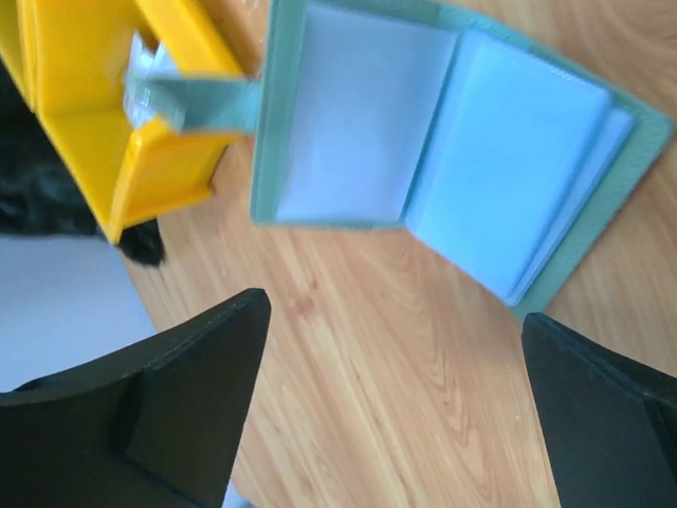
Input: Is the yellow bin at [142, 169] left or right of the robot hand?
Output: Confirmed: left.
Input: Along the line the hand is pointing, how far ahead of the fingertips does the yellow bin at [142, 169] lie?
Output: 5.0 inches in the pointing direction.
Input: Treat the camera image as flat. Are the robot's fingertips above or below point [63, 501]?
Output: In the camera image, the robot's fingertips are above point [63, 501].
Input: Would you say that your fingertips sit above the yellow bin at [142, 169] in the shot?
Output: No.
